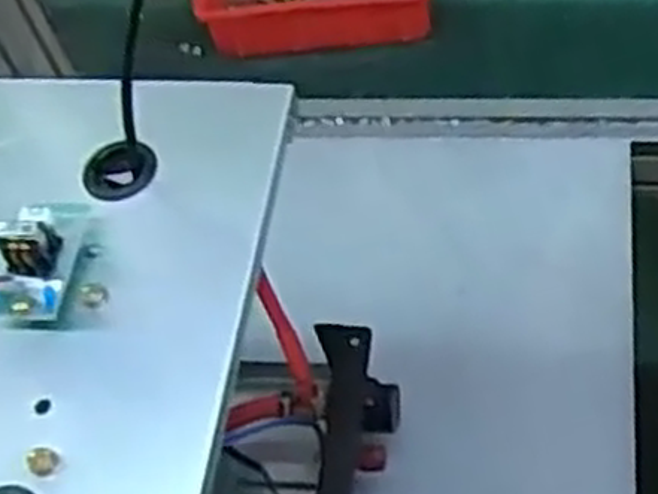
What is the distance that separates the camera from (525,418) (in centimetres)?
71.7

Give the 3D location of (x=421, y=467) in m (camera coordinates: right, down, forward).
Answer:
(0.060, 0.143, 0.705)

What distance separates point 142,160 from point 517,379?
36.0 cm

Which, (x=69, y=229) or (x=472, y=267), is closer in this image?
(x=69, y=229)

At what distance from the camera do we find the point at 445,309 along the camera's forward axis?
773mm

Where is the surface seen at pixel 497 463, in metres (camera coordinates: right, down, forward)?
(0.110, 0.141, 0.703)

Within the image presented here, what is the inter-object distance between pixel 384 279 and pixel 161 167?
34.1cm

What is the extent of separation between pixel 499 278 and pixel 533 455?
0.459ft

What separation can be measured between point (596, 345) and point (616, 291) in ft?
0.157

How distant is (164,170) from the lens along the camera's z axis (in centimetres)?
47.0

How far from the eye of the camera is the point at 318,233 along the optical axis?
0.805m

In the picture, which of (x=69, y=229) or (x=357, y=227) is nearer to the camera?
(x=69, y=229)

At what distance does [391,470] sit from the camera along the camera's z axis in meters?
0.702

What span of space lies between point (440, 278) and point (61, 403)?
377 mm

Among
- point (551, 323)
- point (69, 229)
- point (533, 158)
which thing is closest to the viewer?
point (69, 229)

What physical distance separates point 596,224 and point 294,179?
0.759 feet

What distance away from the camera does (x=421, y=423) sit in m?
0.719

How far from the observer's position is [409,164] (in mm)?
844

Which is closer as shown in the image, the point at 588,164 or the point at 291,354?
the point at 291,354

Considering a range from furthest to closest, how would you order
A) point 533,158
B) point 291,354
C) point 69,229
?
point 533,158
point 291,354
point 69,229

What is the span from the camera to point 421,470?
0.704 meters

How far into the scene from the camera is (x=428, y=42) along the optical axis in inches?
37.20

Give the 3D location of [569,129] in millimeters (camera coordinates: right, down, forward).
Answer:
(191, -94, 841)
